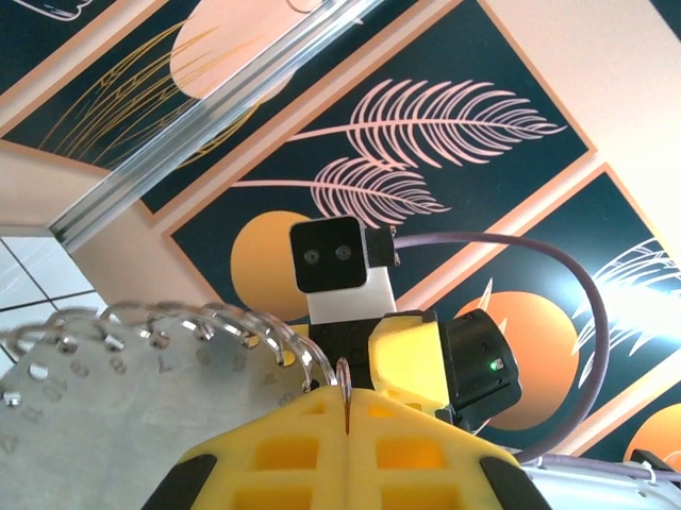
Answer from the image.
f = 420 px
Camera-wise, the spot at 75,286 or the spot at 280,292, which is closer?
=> The spot at 75,286
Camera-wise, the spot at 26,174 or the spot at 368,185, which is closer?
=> The spot at 26,174
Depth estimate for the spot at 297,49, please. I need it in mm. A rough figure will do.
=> Approximately 636 millimeters
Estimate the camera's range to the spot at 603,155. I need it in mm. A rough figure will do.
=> Approximately 663 millimeters
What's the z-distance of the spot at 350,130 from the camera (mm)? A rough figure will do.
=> Approximately 667 millimeters
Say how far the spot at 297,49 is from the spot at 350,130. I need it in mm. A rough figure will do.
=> Approximately 144 millimeters
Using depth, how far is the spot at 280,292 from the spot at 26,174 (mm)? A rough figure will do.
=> Approximately 370 millimeters
